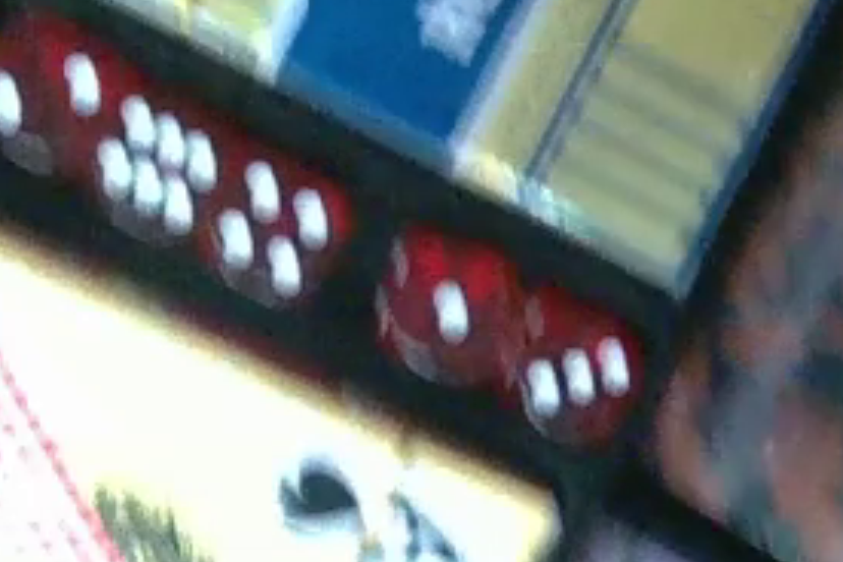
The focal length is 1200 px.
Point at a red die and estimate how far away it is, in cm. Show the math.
Position in the image: (450, 291)
Edges: (380, 292), (515, 328)
Size in pixels = sqrt((515 - 380)**2 + (328 - 292)**2) = 140 px
Physical size ~ 1.8 cm
Distance = focal length * physical size / size in pixels = 1200 * 1.8 / 140 = 15.4 cm
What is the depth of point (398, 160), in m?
0.15
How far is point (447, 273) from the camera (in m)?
0.15
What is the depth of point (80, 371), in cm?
14.4
